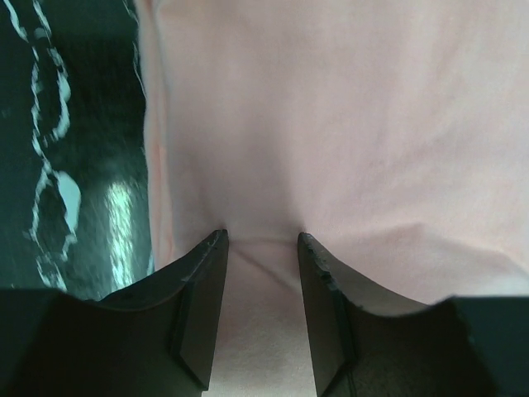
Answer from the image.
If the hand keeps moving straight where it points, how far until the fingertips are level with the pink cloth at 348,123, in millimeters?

41

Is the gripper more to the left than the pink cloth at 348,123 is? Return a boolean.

True

